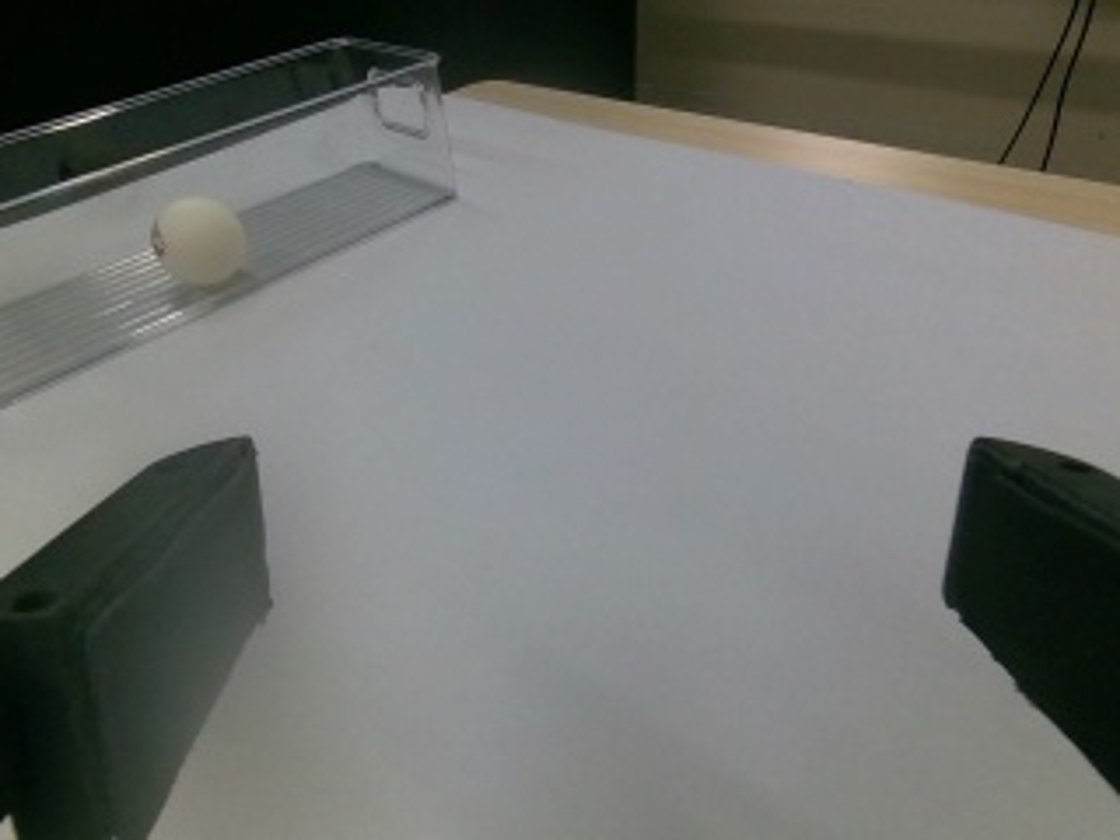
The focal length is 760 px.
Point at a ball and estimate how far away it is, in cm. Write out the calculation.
Location: (201, 239)
Edges: (159, 262), (241, 221)
Span in pixels = sqrt((241 - 159)^2 + (262 - 221)^2) = 92 px
Real span: about 3.8 cm
Depth = focal length * real span / span in pixels = 760 * 3.8 / 92 = 31.4 cm
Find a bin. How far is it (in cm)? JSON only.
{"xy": [145, 194], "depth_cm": 30.4}
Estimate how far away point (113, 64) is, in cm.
81.5
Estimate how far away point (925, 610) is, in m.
0.184
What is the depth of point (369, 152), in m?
0.365
